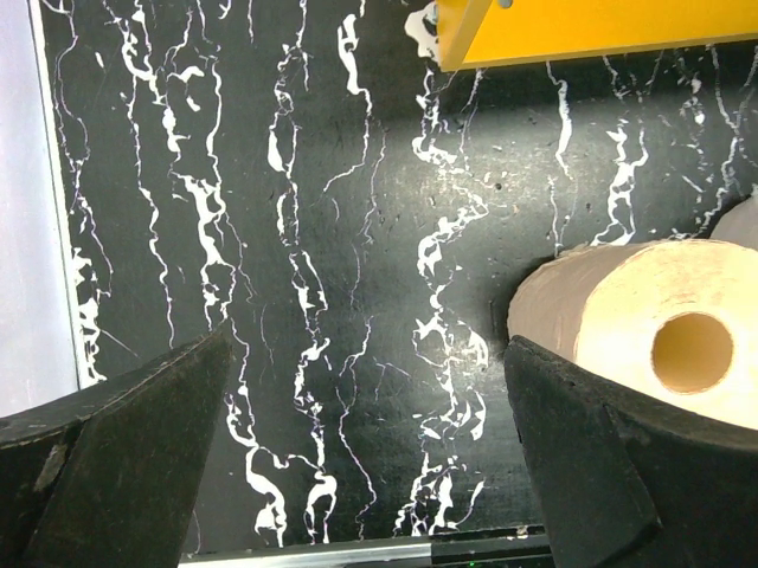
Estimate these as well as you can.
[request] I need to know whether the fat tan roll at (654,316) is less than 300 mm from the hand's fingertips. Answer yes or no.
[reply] yes
